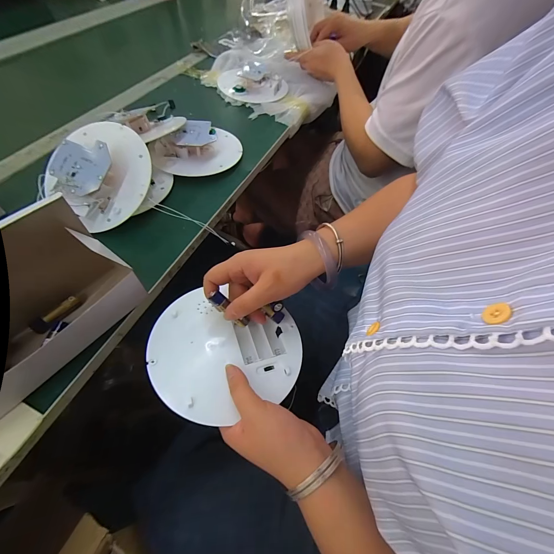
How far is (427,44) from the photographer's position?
0.360m

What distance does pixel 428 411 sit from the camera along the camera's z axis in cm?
23.2

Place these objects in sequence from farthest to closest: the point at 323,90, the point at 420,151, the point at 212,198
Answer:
1. the point at 323,90
2. the point at 212,198
3. the point at 420,151

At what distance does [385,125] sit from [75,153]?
17.79 inches

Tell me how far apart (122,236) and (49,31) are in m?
0.684

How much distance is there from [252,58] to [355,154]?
1.140 ft

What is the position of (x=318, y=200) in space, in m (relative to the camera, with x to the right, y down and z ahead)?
(0.105, -0.194, 0.696)

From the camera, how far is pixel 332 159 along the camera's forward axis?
699 millimetres

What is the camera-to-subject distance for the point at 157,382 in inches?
9.75

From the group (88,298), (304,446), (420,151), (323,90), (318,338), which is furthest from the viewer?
(323,90)

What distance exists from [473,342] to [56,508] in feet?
1.723

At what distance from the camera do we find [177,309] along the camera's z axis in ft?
0.973

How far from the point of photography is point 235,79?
22.83 inches

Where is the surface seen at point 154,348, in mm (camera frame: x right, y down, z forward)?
(-118, 70, 265)

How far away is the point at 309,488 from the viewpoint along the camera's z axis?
7.99 inches

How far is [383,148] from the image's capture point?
1.553 feet

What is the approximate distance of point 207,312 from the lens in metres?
0.303

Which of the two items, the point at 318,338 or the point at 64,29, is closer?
the point at 318,338

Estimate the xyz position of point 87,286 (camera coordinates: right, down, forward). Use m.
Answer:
(-0.220, 0.011, 0.319)

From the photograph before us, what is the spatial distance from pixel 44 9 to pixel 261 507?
51.51 inches

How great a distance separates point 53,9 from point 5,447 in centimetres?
115.6

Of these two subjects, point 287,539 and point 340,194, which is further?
point 340,194

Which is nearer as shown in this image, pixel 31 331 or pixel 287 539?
pixel 31 331
